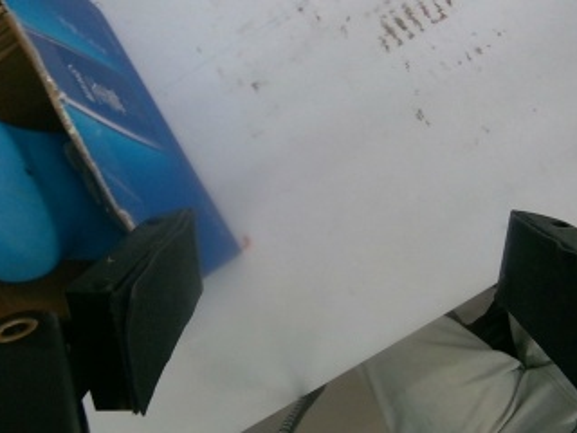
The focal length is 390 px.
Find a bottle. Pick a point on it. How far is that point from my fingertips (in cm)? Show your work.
Where the fingertips would meet: pixel (346, 242), depth ≈ 11.4 cm
Bottle: pixel (18, 219), depth ≈ 17.9 cm
Ahead = object depth - fingertip depth = 17.9 - 11.4 = 6.5 cm
Right of the fingertips ≈ -14.5 cm
Down from the fingertips ≈ -0.6 cm
Total distance = √(ahead² + right² + down²) = √(6.5² + (-14.5)² + (-0.6)²) = 15.9 cm
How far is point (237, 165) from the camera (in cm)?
34.2
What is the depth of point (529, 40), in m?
0.337
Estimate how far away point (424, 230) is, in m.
0.345
